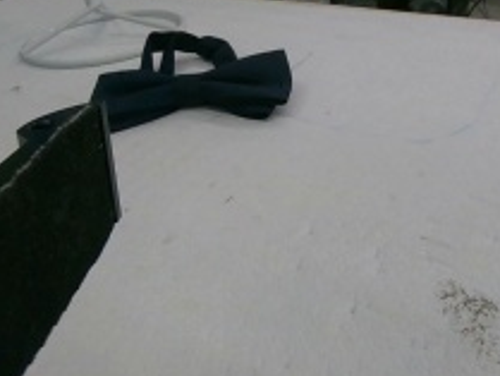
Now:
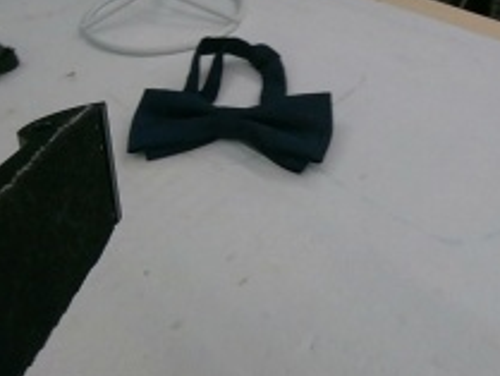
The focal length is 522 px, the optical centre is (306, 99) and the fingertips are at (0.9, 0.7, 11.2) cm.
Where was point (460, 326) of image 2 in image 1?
[447, 193]
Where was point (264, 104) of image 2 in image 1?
[221, 69]
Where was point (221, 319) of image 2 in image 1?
[213, 228]
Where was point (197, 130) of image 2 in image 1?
[158, 97]
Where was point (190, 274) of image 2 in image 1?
[173, 203]
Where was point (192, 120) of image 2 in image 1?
[153, 90]
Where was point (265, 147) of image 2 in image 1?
[228, 104]
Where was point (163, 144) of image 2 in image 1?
[125, 114]
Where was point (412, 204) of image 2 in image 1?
[379, 124]
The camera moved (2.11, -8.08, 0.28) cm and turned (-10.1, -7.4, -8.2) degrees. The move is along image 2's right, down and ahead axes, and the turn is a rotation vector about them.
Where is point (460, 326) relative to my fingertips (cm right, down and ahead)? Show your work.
Same point in image 1: (447, 193)
Lens distortion: small
Without the rotation = (447, 193) rotated by (10.1, 7.4, 8.2) degrees = (510, 127)
Disparity in y = 127 - 326 = -199 px
Pixels from centre = 127 - 99 = 28 px
Depth = (focal length * move down - pixels from centre * move ahead) / disparity = (522 * (-8.08) - 28 * 0.28) / (-199) = (-4217.76 - 7.84) / (-199) = -4225.6 / (-199) = 21.2 cm
Right of the camera = (x - centre x) * depth / focal length = (460 - 306) * 21.2 / 522 = 6.3 cm
Down from the camera = (y - centre y) * depth / focal length = (326 - 99) * 21.2 / 522 = 9.2 cm
Offset = (right, down, depth) - fingertips = (6.3, 9.2, 21.2) - (0.9, 0.7, 11.2) = (5.4, 8.5, 10.0) cm
Between the fingers? no
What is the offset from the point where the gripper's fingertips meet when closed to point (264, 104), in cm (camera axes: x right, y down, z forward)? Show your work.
Same point in image 1: (221, 69)
Lens distortion: small
Without the rotation = (221, 69) rotated by (10.1, 7.4, 8.2) degrees = (300, -31)
Disparity in y = -31 - 104 = -135 px
Pixels from centre = -31 - 99 = -130 px
Depth = (focal length * move down - pixels from centre * move ahead) / disparity = (522 * (-8.08) - (-130) * 0.28) / (-135) = (-4217.76 - (-36.4)) / (-135) = -4181.36 / (-135) = 31.0 cm
Right of the camera = (x - centre x) * depth / focal length = (264 - 306) * 31.0 / 522 = -2.5 cm
Down from the camera = (y - centre y) * depth / focal length = (104 - 99) * 31.0 / 522 = 0.3 cm
Offset = (right, down, depth) - fingertips = (-2.5, 0.3, 31.0) - (0.9, 0.7, 11.2) = (-3.4, -0.4, 19.8) cm
Between the fingers? no
